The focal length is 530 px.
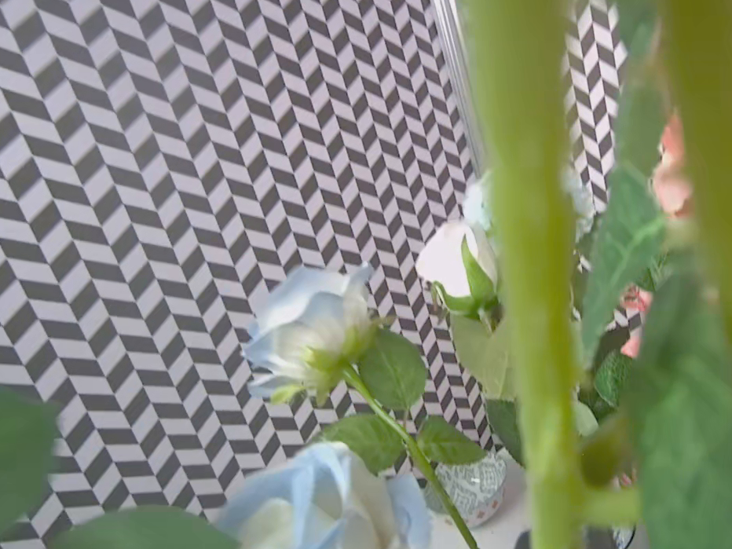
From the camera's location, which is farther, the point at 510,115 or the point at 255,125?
the point at 255,125

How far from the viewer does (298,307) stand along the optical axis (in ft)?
0.977

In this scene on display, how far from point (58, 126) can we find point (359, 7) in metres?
0.360

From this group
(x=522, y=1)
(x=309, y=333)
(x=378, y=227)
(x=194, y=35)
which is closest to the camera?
(x=522, y=1)

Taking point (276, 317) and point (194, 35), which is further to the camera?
point (194, 35)

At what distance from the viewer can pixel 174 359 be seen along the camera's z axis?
0.671m

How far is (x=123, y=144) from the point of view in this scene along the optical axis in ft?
2.044

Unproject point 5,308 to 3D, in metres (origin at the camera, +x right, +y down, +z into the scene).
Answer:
(-0.316, 0.026, 0.599)

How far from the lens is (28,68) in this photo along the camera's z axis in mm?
582

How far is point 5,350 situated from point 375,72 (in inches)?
19.09

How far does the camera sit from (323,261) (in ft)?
2.423

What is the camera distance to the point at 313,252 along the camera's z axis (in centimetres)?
73.3

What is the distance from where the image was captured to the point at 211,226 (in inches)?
26.45

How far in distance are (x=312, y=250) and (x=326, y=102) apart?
0.180 meters

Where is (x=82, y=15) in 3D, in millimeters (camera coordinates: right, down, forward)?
(-260, -236, 593)

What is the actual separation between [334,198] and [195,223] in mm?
167

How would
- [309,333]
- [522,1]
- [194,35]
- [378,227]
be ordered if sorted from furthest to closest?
1. [378,227]
2. [194,35]
3. [309,333]
4. [522,1]

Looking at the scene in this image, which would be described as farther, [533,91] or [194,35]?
[194,35]

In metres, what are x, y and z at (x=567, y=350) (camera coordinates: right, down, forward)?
(0.027, 0.010, 0.068)

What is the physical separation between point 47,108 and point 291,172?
233mm

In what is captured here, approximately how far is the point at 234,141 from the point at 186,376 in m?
0.255

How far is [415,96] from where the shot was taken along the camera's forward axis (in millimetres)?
775

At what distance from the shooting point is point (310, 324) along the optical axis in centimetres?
29.6
